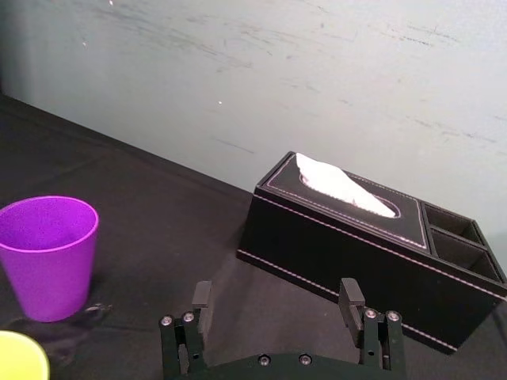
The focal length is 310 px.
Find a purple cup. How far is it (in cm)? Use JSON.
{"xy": [46, 257], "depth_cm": 19.9}
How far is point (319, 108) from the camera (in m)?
0.645
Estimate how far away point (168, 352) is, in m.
0.141
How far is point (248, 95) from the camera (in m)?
0.689
